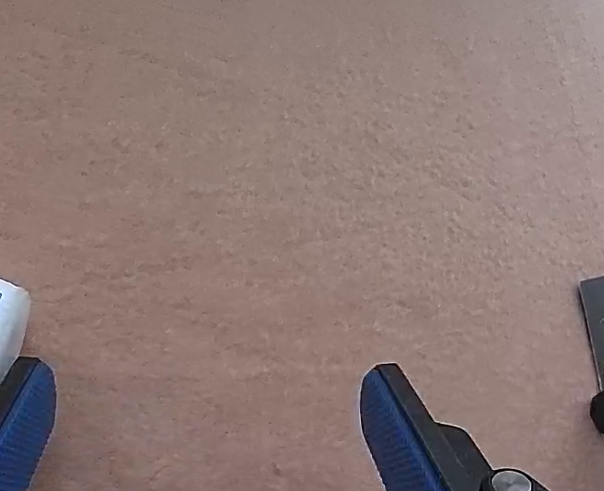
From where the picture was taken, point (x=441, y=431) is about 9.6 centimeters away.
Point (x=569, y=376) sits 19.2 centimeters from the camera.
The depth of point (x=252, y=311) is 15.5 centimeters.
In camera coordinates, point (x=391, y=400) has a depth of 10.7 centimeters.
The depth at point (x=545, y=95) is 24.4 centimeters.
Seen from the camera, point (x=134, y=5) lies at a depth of 17.7 centimeters.
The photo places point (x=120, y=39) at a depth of 17.0 centimeters.
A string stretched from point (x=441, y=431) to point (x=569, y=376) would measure 12.3 centimeters.
